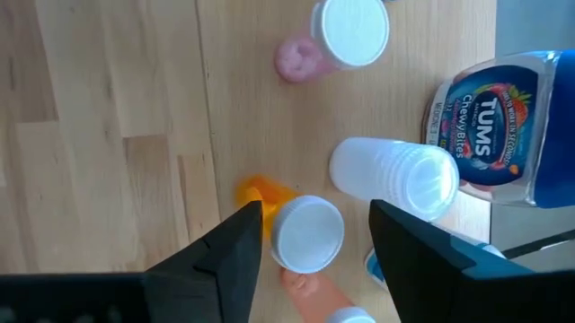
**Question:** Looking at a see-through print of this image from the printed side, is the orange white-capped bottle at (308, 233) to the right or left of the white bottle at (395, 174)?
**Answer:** left

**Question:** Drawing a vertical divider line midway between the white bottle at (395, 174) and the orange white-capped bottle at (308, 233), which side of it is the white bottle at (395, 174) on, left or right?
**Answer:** right

